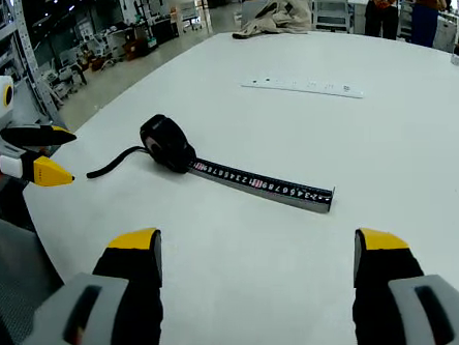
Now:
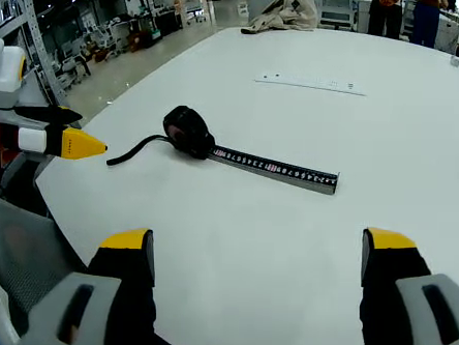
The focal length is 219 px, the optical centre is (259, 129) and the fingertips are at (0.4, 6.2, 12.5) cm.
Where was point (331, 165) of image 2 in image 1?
[323, 178]
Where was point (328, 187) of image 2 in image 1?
[321, 205]
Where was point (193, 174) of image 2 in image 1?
[174, 189]
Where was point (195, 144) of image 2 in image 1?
[173, 157]
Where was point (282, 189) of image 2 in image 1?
[270, 206]
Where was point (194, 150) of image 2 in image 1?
[172, 164]
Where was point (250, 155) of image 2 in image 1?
[233, 169]
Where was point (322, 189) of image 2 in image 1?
[314, 207]
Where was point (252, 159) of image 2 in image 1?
[235, 173]
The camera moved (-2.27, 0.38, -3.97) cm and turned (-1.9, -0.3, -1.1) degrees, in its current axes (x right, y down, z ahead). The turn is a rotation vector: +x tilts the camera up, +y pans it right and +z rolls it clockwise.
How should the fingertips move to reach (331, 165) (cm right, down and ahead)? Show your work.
In image 1: (323, 178)
Lens distortion: small
Corrected for the turn = (323, 178) rotated by (1.9, 0.3, 1.1) degrees = (323, 172)
Shift in x = 323 - 331 = -8 px, too small to triangulate
Depth by eye ≈ 33.9 cm
Right of the camera ≈ 11.7 cm
Down from the camera ≈ 5.8 cm
Offset = (right, down, depth) - fingertips = (11.7, 5.8, 33.9) - (0.4, 6.2, 12.5) = (11.3, -0.4, 21.4) cm
Is that point where the fingertips would close? no
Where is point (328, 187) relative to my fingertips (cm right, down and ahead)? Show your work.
In image 1: (321, 205)
Lens distortion: too large to triangulate
Depth by eye ≈ 29.4 cm
Right of the camera ≈ 9.8 cm
Down from the camera ≈ 8.3 cm
Offset = (right, down, depth) - fingertips = (9.8, 8.3, 29.4) - (0.4, 6.2, 12.5) = (9.4, 2.1, 16.9) cm
Is that point where the fingertips would close? no
